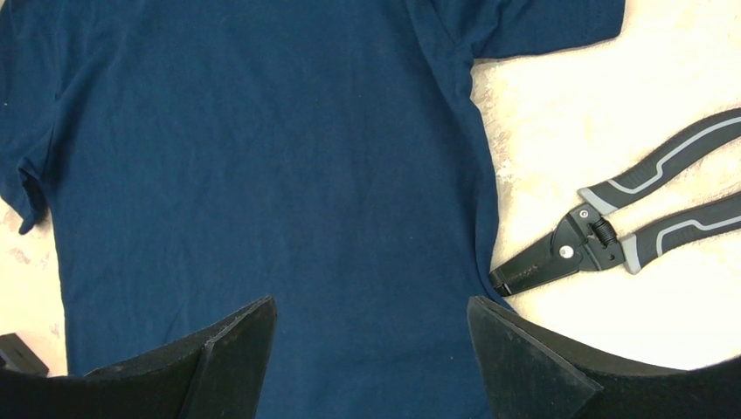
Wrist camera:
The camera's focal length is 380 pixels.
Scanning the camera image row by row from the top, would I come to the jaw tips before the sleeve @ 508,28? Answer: no
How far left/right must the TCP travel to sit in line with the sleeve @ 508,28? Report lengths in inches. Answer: 3.4 to the right
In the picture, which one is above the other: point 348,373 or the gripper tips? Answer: the gripper tips
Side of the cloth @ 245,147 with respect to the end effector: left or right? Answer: left
